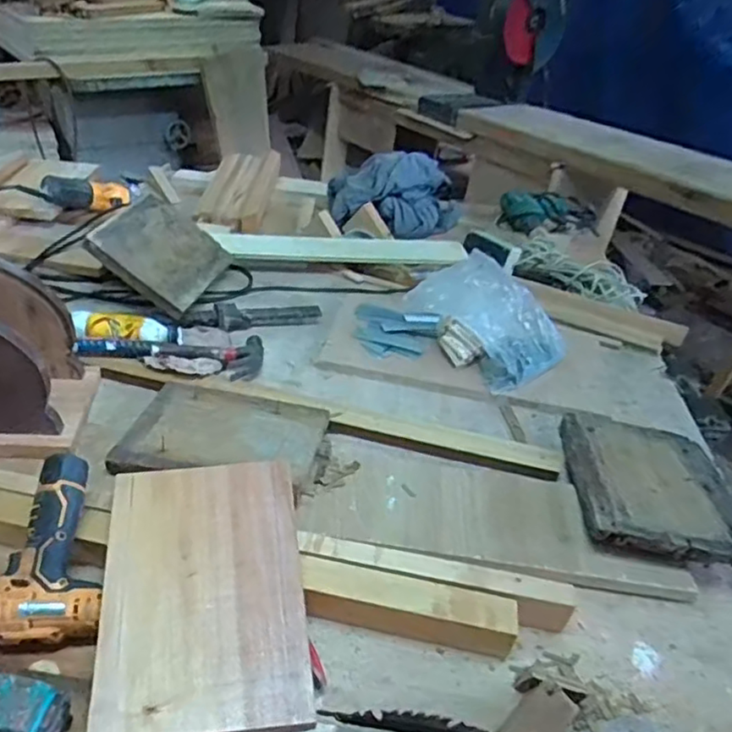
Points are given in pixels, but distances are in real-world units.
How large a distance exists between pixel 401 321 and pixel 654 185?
1407mm

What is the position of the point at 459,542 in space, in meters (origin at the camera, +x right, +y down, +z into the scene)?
(0.114, 0.220, 0.774)

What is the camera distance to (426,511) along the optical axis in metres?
0.812

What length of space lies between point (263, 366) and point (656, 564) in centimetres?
64.7

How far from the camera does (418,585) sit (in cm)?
67.9

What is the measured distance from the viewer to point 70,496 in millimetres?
648

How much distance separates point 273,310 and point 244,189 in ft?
2.063

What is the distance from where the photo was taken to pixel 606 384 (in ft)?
3.749

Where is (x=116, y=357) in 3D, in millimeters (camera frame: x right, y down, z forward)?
(-405, -12, 999)

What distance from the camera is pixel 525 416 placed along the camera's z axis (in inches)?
41.08

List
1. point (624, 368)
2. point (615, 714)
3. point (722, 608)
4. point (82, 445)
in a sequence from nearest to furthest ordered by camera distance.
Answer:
point (615, 714) → point (722, 608) → point (82, 445) → point (624, 368)

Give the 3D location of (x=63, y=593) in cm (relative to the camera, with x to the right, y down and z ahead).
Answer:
(-30.9, 23.2, 59.4)

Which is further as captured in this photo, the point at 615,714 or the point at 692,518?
the point at 692,518

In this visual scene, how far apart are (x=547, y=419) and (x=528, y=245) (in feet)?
1.819

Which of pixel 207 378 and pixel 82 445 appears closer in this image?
pixel 82 445

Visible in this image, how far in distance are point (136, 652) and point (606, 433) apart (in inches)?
28.95

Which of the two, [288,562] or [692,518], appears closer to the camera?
[288,562]

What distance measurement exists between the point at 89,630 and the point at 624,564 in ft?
2.018

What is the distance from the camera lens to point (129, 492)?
69.1 cm

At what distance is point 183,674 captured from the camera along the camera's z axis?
0.542 m

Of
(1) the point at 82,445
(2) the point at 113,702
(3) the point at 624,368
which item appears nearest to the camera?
(2) the point at 113,702

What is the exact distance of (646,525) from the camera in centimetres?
77.8

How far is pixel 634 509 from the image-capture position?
810mm
